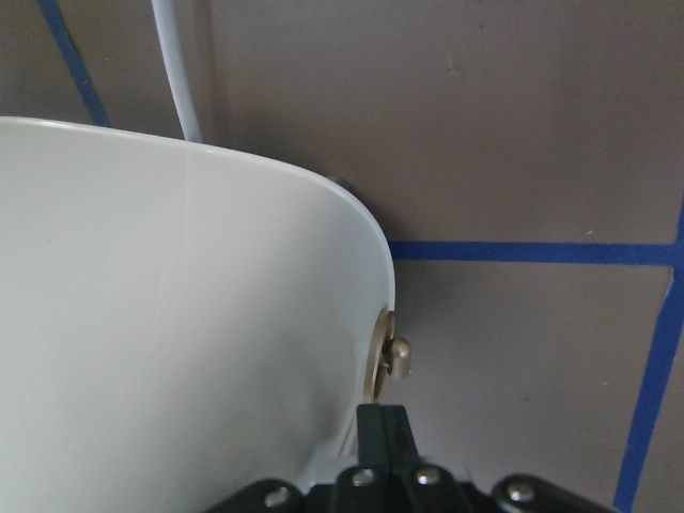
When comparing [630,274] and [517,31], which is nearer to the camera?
[517,31]

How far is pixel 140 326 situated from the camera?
20.5 cm

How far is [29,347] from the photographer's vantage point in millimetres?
203

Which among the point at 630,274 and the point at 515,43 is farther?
the point at 630,274

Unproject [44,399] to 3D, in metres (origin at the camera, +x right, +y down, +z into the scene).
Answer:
(-0.121, 0.058, 0.200)

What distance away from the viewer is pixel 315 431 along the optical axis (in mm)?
189

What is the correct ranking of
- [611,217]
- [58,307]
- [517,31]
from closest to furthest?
[517,31], [611,217], [58,307]

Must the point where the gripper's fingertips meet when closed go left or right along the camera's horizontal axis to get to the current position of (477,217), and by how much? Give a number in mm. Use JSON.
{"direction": "right", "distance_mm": 42}

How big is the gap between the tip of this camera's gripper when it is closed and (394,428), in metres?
0.022

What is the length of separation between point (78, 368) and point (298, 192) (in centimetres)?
11.5

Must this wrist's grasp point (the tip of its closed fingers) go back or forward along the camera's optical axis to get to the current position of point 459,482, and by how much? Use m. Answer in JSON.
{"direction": "back", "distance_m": 0.043}

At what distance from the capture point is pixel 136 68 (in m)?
0.210

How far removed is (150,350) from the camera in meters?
0.204

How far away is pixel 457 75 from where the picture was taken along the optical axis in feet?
0.565

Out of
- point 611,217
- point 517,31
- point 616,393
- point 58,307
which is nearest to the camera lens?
point 517,31

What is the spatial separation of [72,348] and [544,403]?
0.729 feet

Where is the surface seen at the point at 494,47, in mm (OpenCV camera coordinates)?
(49, -69, 164)

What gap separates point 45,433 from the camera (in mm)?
198

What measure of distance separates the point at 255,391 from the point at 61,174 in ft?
0.405

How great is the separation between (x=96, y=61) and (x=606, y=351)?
10.15 inches

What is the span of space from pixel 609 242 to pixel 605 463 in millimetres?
143

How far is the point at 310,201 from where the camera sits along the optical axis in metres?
0.198

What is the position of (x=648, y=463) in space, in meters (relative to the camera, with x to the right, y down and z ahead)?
(0.157, 0.107, 0.256)

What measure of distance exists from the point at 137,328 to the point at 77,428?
45 millimetres

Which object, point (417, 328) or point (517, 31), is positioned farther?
point (417, 328)

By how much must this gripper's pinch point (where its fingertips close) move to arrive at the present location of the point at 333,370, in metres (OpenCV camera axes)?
(-0.016, -0.013, 0.035)

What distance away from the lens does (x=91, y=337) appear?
0.672 feet
